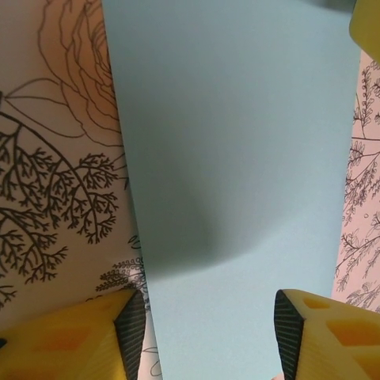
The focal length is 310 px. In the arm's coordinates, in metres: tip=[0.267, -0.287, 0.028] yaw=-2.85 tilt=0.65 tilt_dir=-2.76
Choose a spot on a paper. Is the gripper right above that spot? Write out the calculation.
Paper: pixel (233, 158)
Spot straight below the gripper: (185, 281)
Offset right in the image ≈ 0.019 m
Offset up in the image ≈ 0.039 m
Image right, in the arm's axes = (cos(yaw), sin(yaw)) = (cos(-2.85), sin(-2.85)) = (-0.958, -0.287)
Image up, in the arm's axes = (-sin(yaw), cos(yaw)) = (0.287, -0.958)
Move = offset right × image right + offset up × image up = 0.019 × (-0.958, -0.287) + 0.039 × (0.287, -0.958) = (-0.007, -0.043) m
Target = tip + move = (0.267, -0.287) + (-0.007, -0.043) = (0.260, -0.330) m
Distance to move = √((-0.007)² + (-0.043)²) = 0.044 m
Lined up (within 0.02 m)? 0.044 ≥ 0.02, so no
